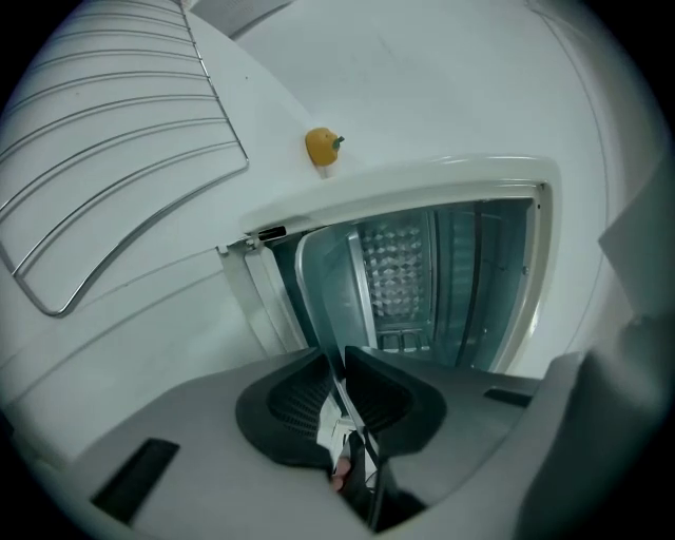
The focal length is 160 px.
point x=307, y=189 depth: 94 mm.
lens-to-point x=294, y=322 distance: 154 mm.
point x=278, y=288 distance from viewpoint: 141 mm.
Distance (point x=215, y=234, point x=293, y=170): 215 mm.
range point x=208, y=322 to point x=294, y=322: 79 mm.
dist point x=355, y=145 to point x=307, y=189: 443 mm.
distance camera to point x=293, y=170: 261 mm.
